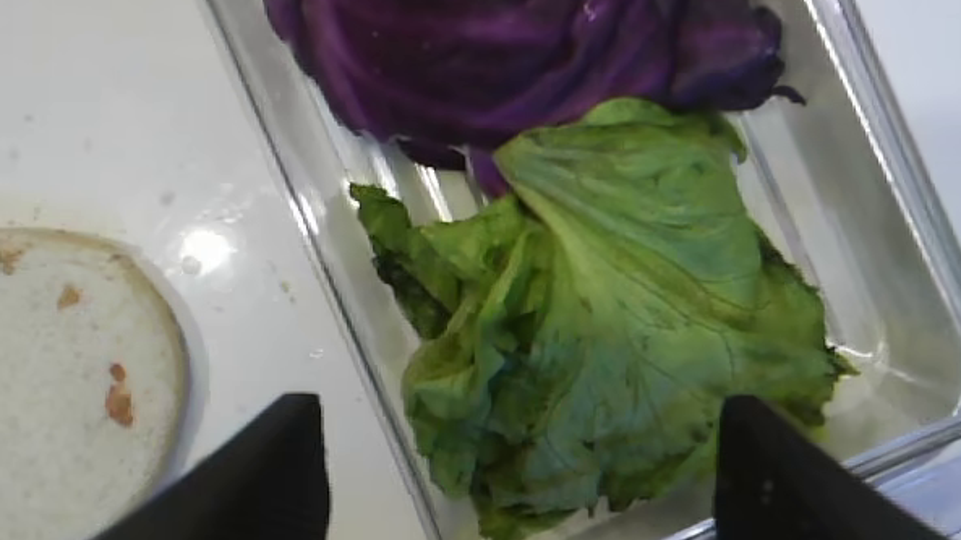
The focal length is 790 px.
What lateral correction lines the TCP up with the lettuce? 2.1 cm to the right
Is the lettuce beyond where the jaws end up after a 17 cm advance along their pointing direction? no
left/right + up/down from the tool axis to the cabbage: 0.0 cm to the left, 5.6 cm up
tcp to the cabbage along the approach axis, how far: roughly 9.0 cm
